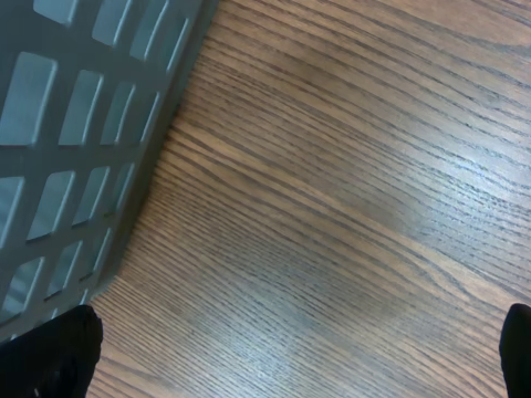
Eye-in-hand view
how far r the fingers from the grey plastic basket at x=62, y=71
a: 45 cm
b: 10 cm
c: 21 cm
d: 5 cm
b
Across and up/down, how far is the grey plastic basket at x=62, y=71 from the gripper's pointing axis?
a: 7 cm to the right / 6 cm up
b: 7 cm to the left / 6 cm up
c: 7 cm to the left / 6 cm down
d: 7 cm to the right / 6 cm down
b
